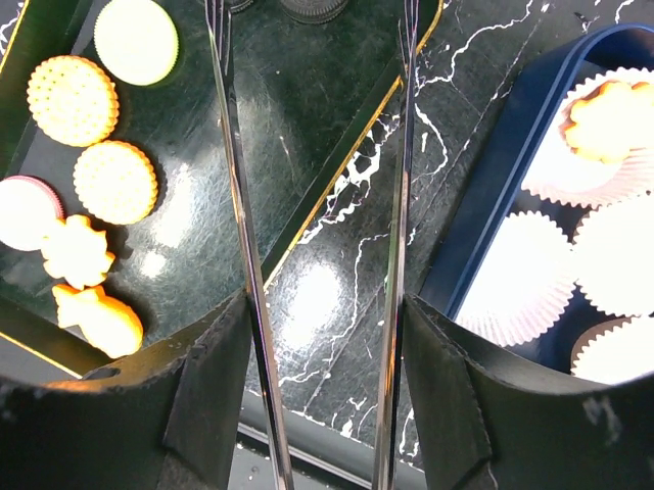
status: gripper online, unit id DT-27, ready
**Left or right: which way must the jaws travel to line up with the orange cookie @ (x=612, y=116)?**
Right

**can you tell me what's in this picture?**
a gripper with two long metal prongs is over a dark marbled surface, with a dark green tray of cookie-like pieces on the left and a blue container holding white paper cups on the right.

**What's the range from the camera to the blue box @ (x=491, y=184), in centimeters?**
20.3 cm

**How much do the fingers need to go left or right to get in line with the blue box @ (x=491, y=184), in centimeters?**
Right 8.4 cm

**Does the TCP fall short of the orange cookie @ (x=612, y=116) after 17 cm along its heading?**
Nope

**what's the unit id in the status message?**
DT-27

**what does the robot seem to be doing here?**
moving cookie-like pieces into paper cups

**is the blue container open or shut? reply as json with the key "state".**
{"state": "open"}

